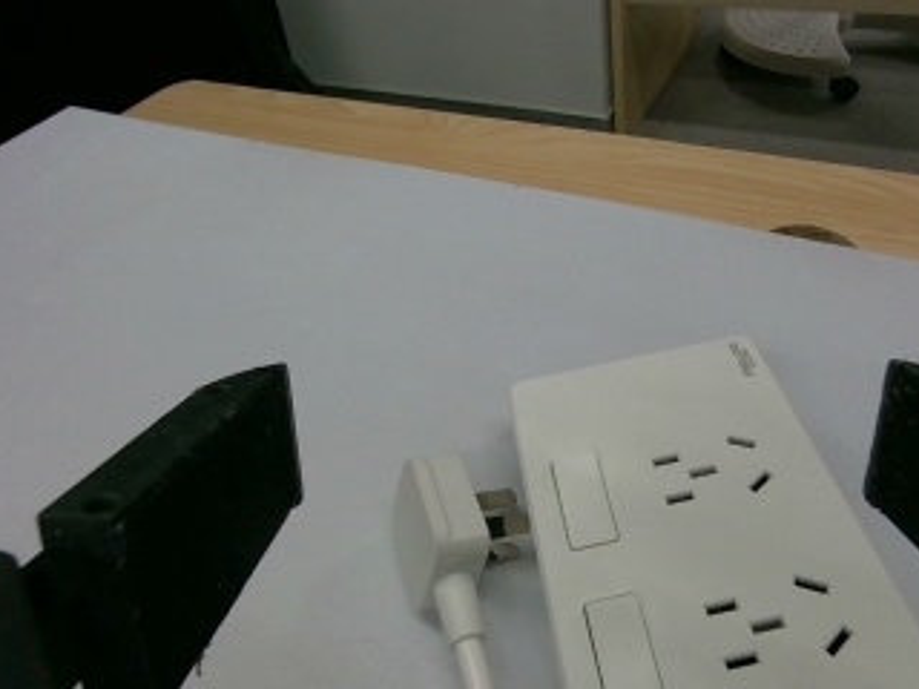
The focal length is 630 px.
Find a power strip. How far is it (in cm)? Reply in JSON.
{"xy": [719, 587], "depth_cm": 15.7}
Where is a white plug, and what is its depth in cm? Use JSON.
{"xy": [455, 521], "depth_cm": 17.0}
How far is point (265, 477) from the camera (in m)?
0.084
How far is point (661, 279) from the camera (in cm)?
27.3
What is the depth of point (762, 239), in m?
0.282
